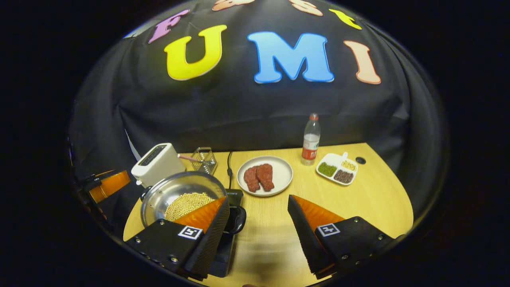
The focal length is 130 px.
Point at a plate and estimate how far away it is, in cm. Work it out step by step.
Pixel: (282, 168)
Edges: (236, 176), (293, 176)
Apparent span = 293 - 236 = 57 px
Actual span ~ 20.8 cm
Depth = focal length * actual span / apparent span = 130 * 20.8 / 57 = 47.4 cm
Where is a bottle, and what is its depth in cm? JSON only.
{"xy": [312, 130], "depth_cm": 42.2}
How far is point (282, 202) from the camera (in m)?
0.36
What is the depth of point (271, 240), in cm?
24.7
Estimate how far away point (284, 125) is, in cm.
56.2
